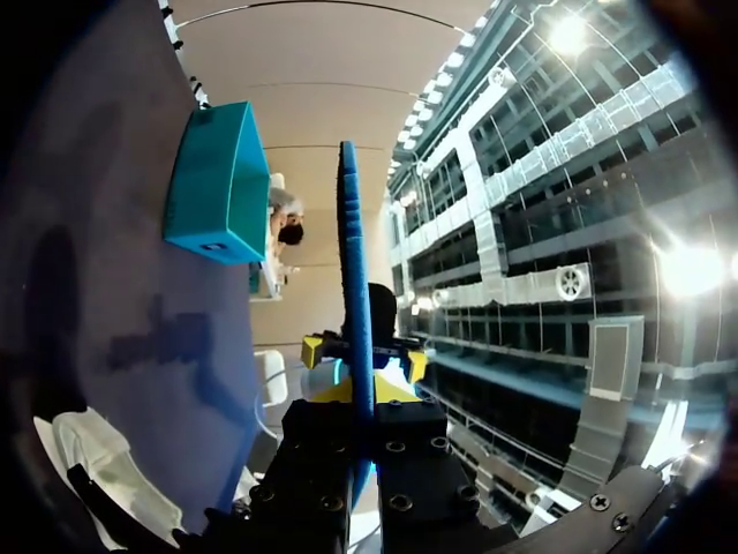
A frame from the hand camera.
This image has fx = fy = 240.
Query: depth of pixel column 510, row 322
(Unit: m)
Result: 4.78 m
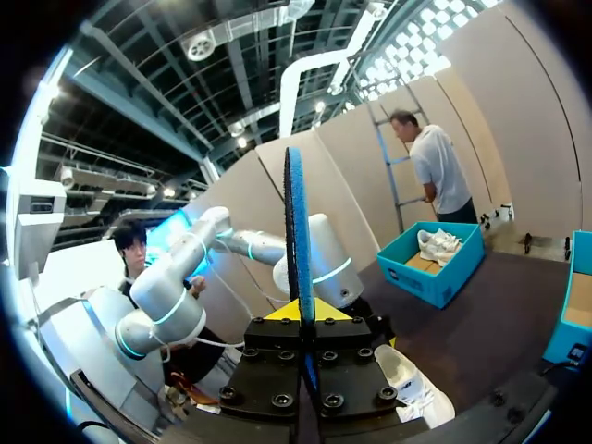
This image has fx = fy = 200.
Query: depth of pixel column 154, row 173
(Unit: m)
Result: 4.42 m
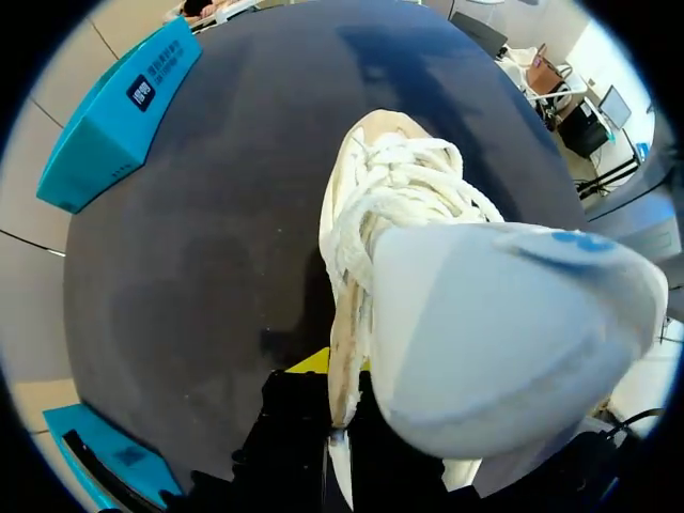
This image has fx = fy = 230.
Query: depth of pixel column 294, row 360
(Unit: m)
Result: 0.17 m
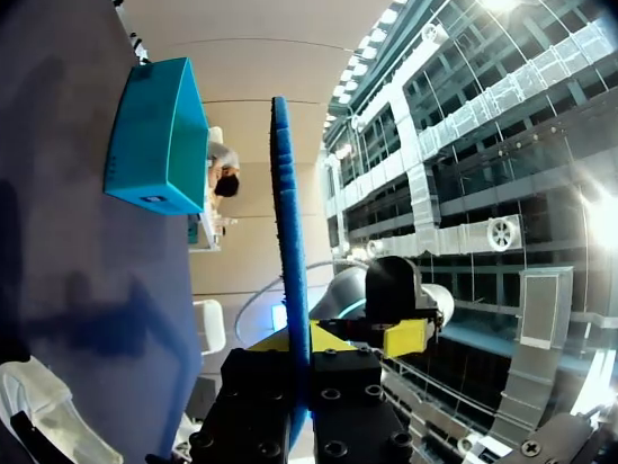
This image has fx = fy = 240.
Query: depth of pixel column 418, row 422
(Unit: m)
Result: 4.38 m
